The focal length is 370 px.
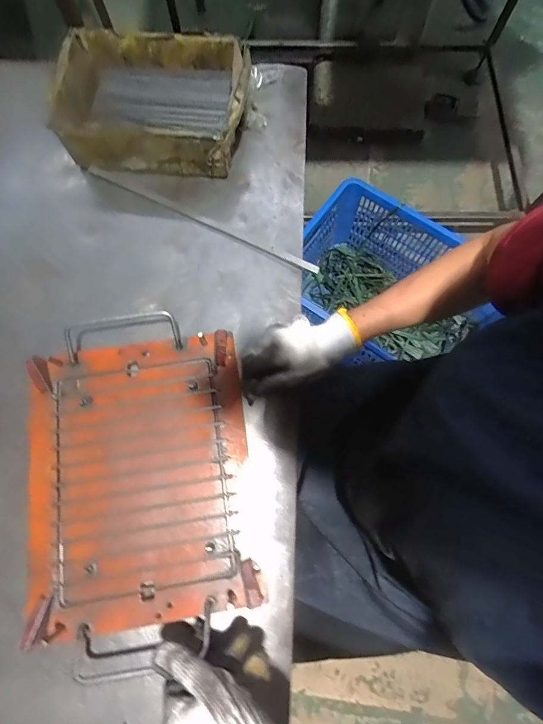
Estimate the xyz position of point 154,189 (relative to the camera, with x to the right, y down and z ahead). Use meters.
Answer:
(-0.165, -0.243, 0.514)

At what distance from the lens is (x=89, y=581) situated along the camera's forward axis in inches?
15.20

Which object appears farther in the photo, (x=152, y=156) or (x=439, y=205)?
(x=439, y=205)

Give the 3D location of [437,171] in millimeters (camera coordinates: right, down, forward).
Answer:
(585, -672, 1290)

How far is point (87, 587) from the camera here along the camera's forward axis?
384 millimetres

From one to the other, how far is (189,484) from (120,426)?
106mm

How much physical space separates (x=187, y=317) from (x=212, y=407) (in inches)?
5.01

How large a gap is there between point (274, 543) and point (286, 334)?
0.238 metres

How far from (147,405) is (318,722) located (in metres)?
1.056

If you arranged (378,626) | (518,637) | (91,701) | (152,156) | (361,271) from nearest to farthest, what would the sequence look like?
(518,637) → (91,701) → (378,626) → (152,156) → (361,271)

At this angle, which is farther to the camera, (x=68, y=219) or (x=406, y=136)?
(x=406, y=136)

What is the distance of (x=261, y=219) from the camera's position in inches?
20.21

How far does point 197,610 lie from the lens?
1.251 ft

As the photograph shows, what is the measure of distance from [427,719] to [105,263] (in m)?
1.287

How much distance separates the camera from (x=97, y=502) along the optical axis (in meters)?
0.407

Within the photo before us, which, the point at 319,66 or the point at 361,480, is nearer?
the point at 361,480

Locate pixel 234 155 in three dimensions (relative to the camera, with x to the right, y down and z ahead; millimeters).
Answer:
(-54, -302, 534)

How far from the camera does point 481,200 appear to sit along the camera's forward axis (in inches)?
51.65

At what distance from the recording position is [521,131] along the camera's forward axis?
1.321 metres

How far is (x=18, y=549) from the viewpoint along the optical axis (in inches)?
15.55

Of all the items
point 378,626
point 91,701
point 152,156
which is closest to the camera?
point 91,701

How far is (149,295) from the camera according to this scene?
19.06 inches

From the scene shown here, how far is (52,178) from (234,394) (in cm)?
42.4
